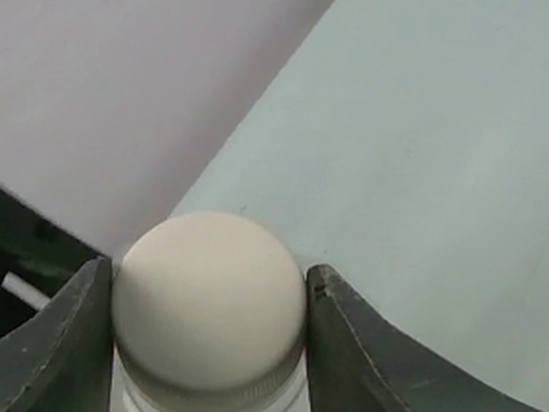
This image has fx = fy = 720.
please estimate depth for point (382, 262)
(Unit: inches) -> Depth: 27.8 inches.
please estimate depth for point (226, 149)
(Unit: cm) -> Depth: 93.7 centimeters.
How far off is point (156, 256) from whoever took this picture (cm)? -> 14.4 centimeters.
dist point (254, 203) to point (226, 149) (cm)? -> Somewhere around 11.7 centimeters.
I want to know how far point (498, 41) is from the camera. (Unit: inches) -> It's about 31.0 inches away.
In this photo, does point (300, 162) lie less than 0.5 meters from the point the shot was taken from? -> no
